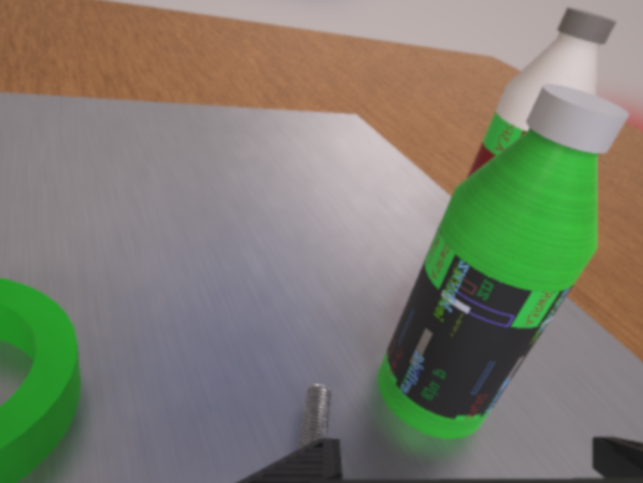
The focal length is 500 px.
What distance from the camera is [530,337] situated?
20.4 cm

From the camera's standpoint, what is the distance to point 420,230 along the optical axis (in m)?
0.405

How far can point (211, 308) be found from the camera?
27.5 cm

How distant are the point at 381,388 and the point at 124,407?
0.122m

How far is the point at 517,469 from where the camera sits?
0.230 meters

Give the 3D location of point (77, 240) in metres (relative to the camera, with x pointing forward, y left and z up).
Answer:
(0.299, 0.146, 0.000)

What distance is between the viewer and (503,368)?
21.1cm

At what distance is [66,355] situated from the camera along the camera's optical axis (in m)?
0.199

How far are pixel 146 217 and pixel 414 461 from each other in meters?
0.228

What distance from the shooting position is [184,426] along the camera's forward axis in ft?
0.690

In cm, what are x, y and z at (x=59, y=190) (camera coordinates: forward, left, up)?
(33.9, 17.7, 3.4)

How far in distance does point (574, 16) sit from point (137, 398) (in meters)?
0.322

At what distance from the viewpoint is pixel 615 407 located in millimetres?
281
